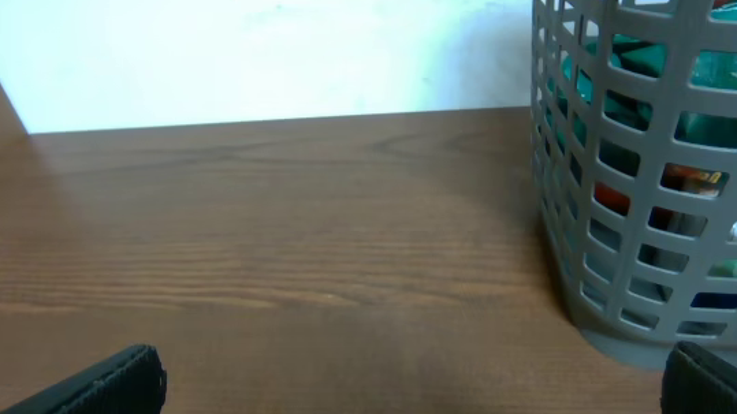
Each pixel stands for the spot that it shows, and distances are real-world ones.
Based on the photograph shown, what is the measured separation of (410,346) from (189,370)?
0.149m

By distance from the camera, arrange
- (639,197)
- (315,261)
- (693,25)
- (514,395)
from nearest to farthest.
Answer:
1. (693,25)
2. (639,197)
3. (514,395)
4. (315,261)

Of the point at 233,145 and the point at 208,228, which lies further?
the point at 233,145

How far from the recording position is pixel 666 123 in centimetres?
16.9

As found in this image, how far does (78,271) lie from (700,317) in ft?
1.504

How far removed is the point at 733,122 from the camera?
172 mm

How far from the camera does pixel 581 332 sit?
0.950ft

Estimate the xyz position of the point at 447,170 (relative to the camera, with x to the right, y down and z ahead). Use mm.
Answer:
(86, -40, 483)

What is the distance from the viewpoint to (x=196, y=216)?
0.449m

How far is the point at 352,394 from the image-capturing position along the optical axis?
0.887 feet

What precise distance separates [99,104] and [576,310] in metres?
0.666

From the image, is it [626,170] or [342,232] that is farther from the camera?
[342,232]

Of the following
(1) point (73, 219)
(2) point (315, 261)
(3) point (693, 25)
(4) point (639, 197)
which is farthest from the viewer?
(1) point (73, 219)

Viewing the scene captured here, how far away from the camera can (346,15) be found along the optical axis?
55.4cm

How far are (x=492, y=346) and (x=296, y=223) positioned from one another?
0.706ft

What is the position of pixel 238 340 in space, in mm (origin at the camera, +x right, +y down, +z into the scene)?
(-91, 95, 312)

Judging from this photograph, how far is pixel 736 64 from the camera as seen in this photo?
211mm

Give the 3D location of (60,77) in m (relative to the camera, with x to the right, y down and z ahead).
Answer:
(-0.426, -0.180, 0.618)

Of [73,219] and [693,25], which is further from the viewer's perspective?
[73,219]

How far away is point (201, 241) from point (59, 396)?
355 millimetres

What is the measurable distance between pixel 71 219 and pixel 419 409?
0.410 metres

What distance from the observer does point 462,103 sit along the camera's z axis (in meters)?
0.612

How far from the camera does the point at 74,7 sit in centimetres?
56.5
